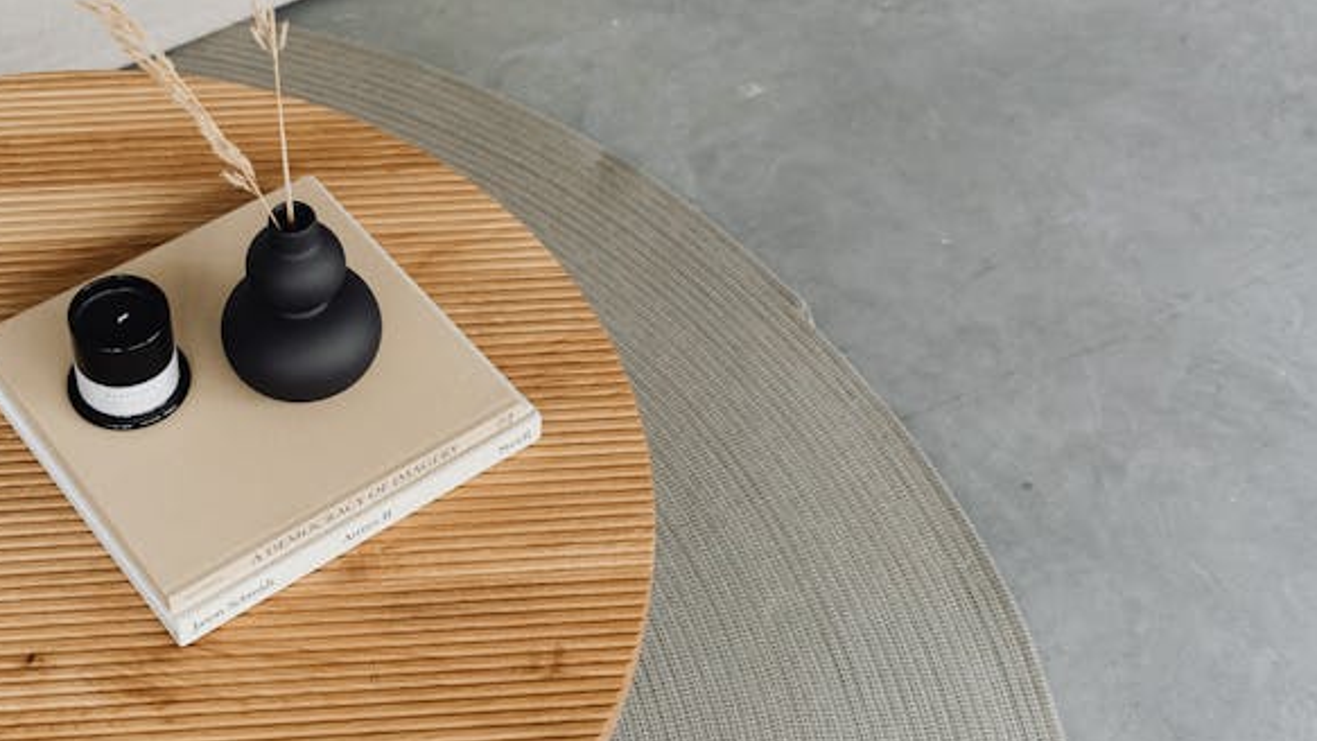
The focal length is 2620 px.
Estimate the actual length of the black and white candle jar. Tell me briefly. Approximately 0.3 ft.
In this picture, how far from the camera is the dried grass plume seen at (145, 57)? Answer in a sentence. Its depth is about 5.2 ft.
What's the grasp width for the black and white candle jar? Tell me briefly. About 0.2 ft.
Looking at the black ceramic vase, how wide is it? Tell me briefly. Probably around 0.3 ft.
